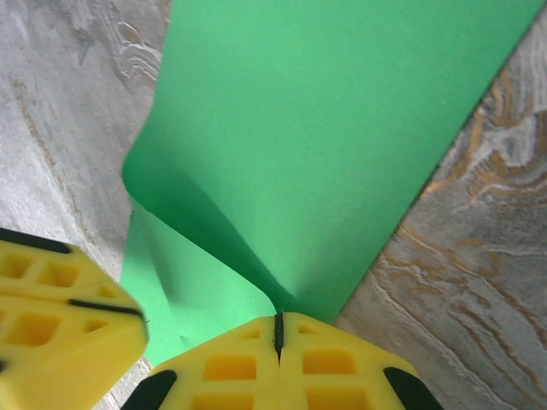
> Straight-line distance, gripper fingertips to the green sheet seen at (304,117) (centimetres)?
5.9 cm
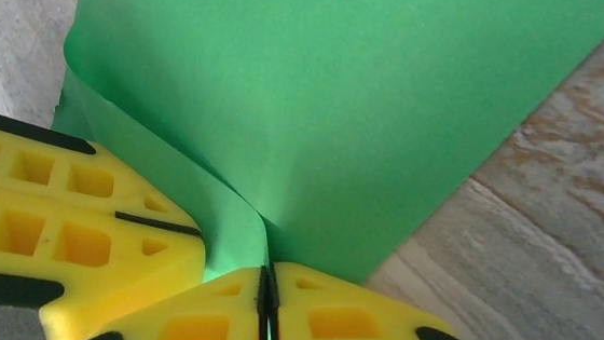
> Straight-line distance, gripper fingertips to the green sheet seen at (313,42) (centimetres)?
5.4 cm
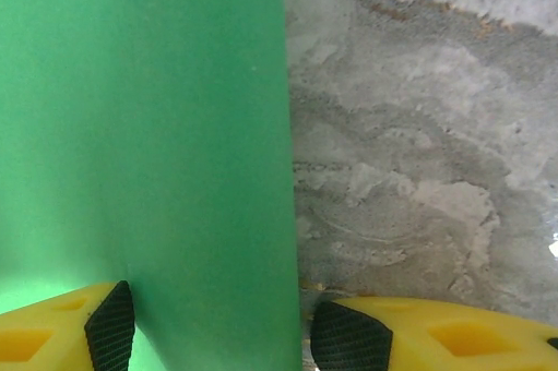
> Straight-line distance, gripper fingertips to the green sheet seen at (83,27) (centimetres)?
6.4 cm
